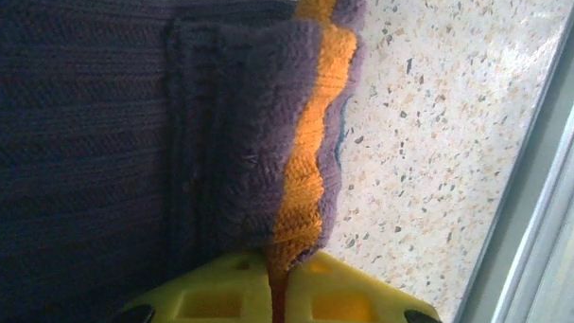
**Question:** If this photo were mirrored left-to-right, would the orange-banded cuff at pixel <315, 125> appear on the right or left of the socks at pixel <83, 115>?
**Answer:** left

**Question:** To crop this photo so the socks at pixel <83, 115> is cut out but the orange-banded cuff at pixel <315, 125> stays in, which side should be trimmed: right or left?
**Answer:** left

